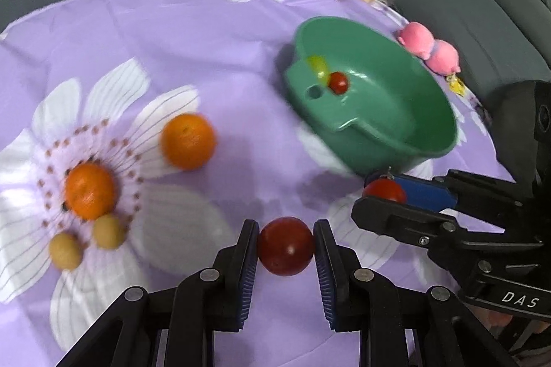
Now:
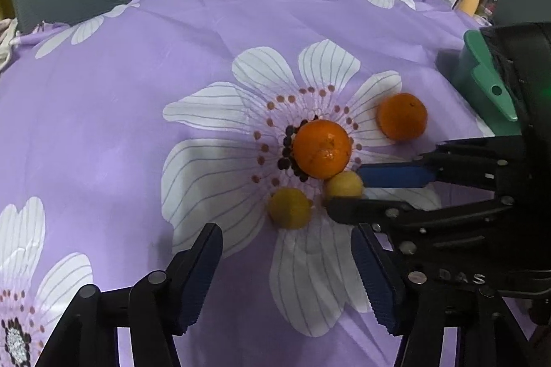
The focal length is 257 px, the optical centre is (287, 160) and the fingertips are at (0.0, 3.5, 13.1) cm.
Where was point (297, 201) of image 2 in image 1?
[62, 246]
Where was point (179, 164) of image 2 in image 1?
out of view
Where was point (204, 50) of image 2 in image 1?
[25, 92]
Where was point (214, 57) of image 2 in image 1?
[30, 99]
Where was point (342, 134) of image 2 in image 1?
[98, 176]
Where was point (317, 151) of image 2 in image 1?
[74, 199]
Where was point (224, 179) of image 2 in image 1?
[18, 227]
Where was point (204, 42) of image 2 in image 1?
[31, 80]
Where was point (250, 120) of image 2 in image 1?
[35, 169]
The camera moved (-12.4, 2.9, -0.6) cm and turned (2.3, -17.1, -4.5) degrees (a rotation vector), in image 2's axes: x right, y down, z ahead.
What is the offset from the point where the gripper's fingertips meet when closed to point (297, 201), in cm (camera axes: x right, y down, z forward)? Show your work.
Match in image 1: (62, 246)
Lens distortion: too large to triangulate
Depth by eye ~ 16.3 cm
Right of the camera = (x - centre x) * depth / focal length = (297 - 287) * 16.3 / 257 = 0.6 cm
Down from the camera = (y - centre y) * depth / focal length = (201 - 160) * 16.3 / 257 = 2.6 cm
From the fingertips = (right, down, depth) - fingertips = (0.6, 2.6, 16.3) - (0.0, 3.5, 13.1) = (0.6, -0.9, 3.2) cm
Would closing now pinch that exact spot? no
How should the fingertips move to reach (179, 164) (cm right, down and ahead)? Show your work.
Match in image 1: out of view, so can't triangulate
Depth by eye ~ 15.3 cm
Right of the camera ~ -6.9 cm
Down from the camera ~ 0.2 cm
From the fingertips = (right, down, depth) - fingertips = (-6.9, 0.2, 15.3) - (0.0, 3.5, 13.1) = (-6.9, -3.3, 2.2) cm
Would closing now pinch that exact spot? no
